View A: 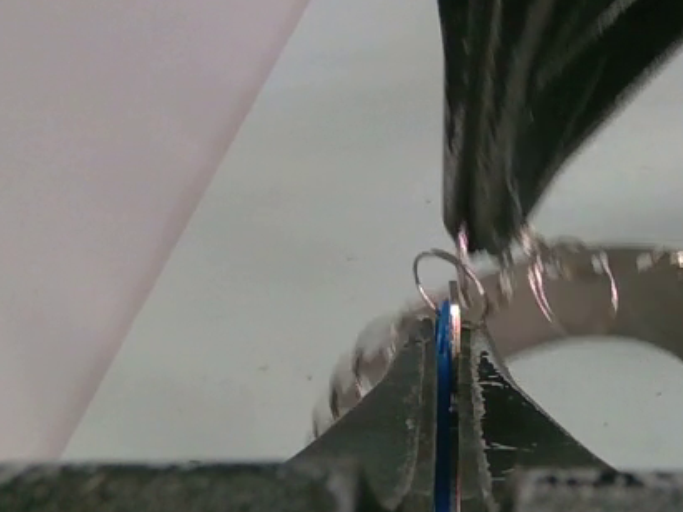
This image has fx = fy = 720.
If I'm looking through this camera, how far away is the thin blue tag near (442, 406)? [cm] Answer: The thin blue tag near (442, 406) sits about 9.9 centimetres away.
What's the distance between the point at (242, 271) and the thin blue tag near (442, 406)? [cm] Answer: Estimated: 59.2 centimetres.
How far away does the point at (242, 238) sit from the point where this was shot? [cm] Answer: Close to 70.6 centimetres.
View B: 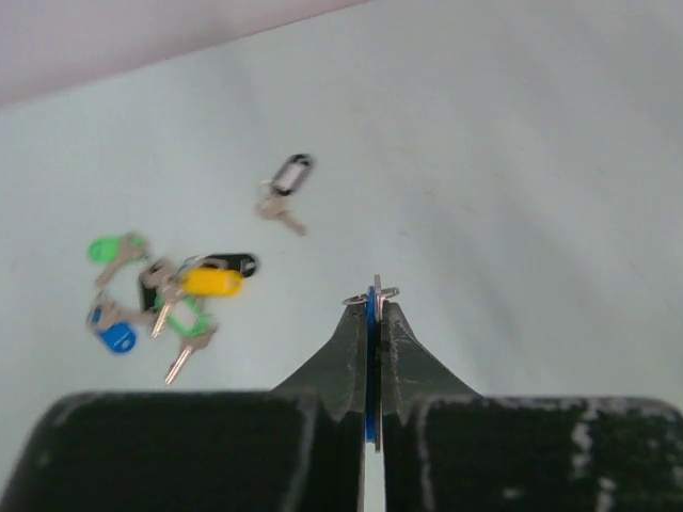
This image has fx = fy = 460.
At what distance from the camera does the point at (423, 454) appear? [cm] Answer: Roughly 3.7 centimetres from the viewpoint.
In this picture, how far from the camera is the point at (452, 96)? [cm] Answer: 45.9 centimetres from the camera.
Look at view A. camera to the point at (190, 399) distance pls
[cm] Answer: That's 63.9 centimetres.
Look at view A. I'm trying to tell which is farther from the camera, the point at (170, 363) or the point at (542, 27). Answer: The point at (170, 363) lies farther out.
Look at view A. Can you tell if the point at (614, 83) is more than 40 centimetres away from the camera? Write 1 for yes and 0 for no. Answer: 0
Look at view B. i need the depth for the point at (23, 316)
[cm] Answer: Approximately 39.5 centimetres.
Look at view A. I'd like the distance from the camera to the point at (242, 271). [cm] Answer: Maybe 68.2 centimetres.
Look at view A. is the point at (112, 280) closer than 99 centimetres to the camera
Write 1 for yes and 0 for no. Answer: 1
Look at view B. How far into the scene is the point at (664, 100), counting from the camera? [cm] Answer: It's roughly 44.7 centimetres from the lens.
